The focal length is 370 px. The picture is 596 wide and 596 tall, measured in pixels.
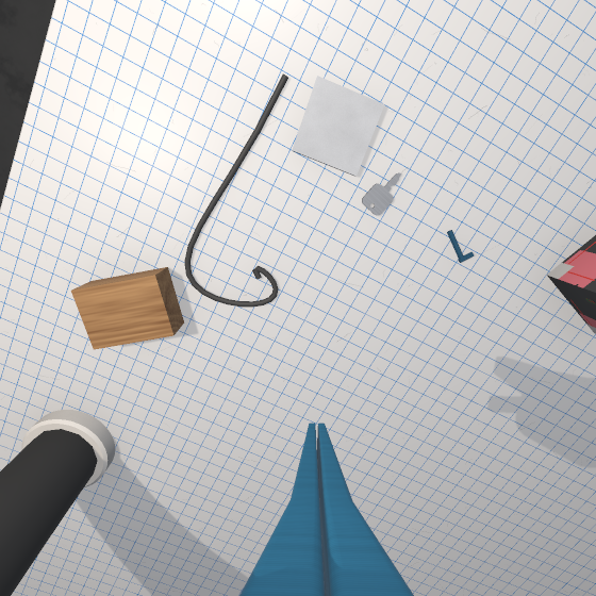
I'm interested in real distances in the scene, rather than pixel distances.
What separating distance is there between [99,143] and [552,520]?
2.093 ft

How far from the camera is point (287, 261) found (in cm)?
34.5

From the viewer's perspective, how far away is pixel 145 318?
327 millimetres

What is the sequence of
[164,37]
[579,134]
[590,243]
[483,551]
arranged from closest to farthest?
1. [164,37]
2. [579,134]
3. [590,243]
4. [483,551]

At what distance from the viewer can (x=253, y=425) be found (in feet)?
1.308

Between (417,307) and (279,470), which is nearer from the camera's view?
(417,307)

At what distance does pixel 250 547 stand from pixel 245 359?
10.14 inches

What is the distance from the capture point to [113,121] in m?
0.309

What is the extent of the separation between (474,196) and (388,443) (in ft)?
0.889

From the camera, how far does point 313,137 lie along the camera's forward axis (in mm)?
306

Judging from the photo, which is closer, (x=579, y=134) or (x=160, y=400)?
(x=579, y=134)

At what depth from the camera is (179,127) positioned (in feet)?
1.017

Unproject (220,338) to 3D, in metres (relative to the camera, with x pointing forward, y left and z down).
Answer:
(0.368, 0.078, 0.041)

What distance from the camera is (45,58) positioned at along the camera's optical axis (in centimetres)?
29.4

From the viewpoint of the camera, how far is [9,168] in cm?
105.3

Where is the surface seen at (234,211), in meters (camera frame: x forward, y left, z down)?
(0.331, 0.057, -0.079)

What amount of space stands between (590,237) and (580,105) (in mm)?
116
